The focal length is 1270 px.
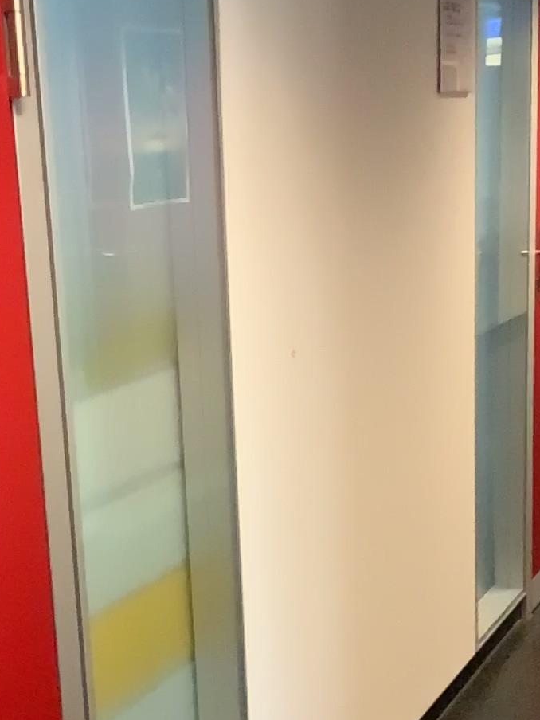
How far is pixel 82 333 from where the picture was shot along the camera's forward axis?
188cm

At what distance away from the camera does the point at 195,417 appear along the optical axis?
83.3 inches

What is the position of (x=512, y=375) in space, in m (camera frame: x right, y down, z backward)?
(0.65, 0.04, -3.47)

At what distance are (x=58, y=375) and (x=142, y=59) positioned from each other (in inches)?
21.0

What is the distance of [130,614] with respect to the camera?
2.07m

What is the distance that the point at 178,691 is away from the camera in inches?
84.5

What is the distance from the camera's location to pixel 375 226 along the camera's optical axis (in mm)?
2605

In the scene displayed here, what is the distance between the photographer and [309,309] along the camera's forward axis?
2.30 m

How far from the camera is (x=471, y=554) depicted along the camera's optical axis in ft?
10.7

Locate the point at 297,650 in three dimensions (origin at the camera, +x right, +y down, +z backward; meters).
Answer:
(0.05, 0.53, -2.32)

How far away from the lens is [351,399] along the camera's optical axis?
2525 mm

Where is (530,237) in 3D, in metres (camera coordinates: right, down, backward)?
(0.70, -0.33, -3.54)

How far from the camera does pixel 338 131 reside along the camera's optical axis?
2396 millimetres
